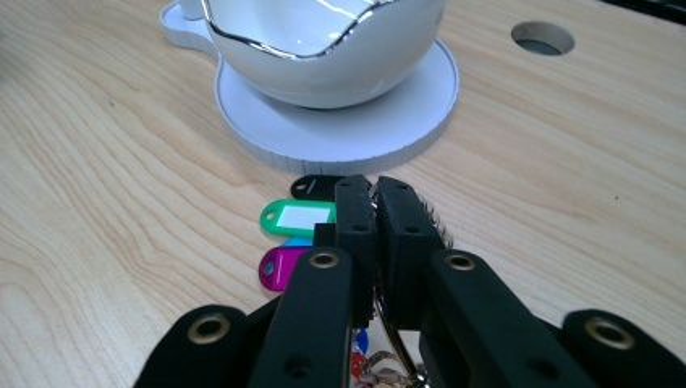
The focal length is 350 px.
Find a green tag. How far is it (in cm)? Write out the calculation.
Position in the image: (288, 217)
Opposite edges: (296, 234), (298, 200)
Apparent size = sqrt((298 - 296)^2 + (234 - 200)^2) = 34 px
Physical size: about 1.8 cm
Distance from the camera = focal length * physical size / apparent size = 350 * 1.8 / 34 = 18.5 cm
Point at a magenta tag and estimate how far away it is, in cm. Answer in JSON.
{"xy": [282, 254], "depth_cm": 16.8}
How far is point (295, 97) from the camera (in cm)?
19.3
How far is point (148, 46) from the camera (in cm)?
29.4
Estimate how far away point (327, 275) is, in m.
0.067
